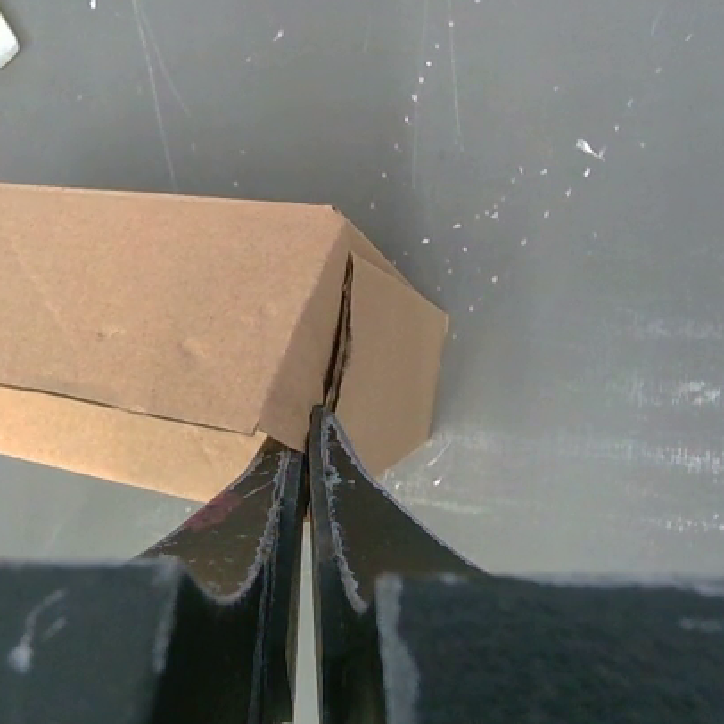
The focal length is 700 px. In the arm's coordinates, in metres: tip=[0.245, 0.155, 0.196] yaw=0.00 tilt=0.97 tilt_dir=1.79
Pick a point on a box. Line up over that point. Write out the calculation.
Box: pixel (118, 336)
Going straight down, the gripper lands at: (391, 410)
Error right in the picture ≈ -0.037 m
Error up in the picture ≈ 0.019 m
Picture right, in the arm's axes = (cos(yaw), sin(yaw)) = (cos(0.00), sin(0.00)) = (1.000, 0.000)
Picture up, in the arm's axes = (-sin(yaw), cos(yaw)) = (0.000, 1.000)
Move = error right × picture right + error up × picture up = -0.037 × (1.000, 0.000) + 0.019 × (0.000, 1.000) = (-0.037, 0.019) m
Target = tip + move = (0.245, 0.155) + (-0.037, 0.019) = (0.208, 0.174) m
Distance to move = √((-0.037)² + 0.019²) = 0.042 m
Lined up before moving (within 0.02 m)? 0.042 ≥ 0.02, so no
